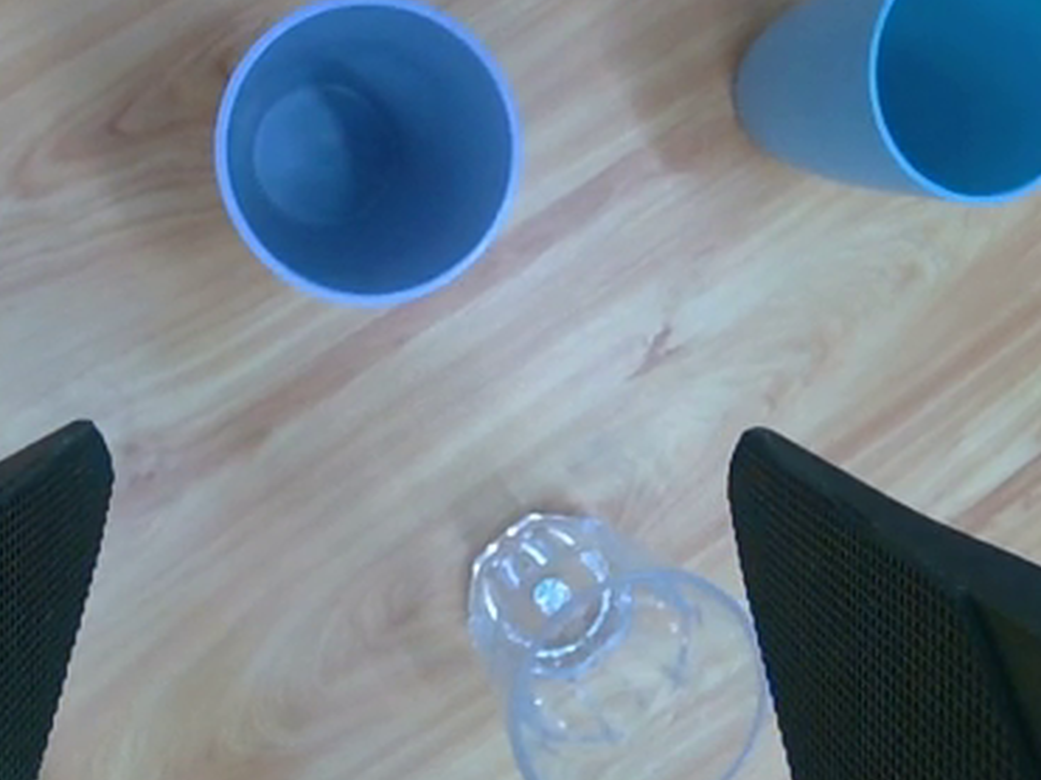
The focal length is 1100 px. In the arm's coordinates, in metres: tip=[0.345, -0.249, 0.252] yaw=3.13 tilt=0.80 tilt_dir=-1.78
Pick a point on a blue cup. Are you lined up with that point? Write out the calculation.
Blue cup: pixel (366, 144)
Where the gripper would land if lowered vertically: (288, 294)
Offset right in the image ≈ 0.026 m
Offset up in the image ≈ 0.052 m
Image right, in the arm's axes = (cos(yaw), sin(yaw)) = (cos(3.13), sin(3.13)) = (-1.000, 0.012)
Image up, in the arm's axes = (-sin(yaw), cos(yaw)) = (-0.012, -1.000)
Move = offset right × image right + offset up × image up = 0.026 × (-1.000, 0.012) + 0.052 × (-0.012, -1.000) = (-0.027, -0.052) m
New position = tip + move = (0.345, -0.249) + (-0.027, -0.052) = (0.318, -0.301) m
Length of the move = √((-0.027)² + (-0.052)²) = 0.059 m
Lined up (within 0.02 m)? 0.059 ≥ 0.02, so no
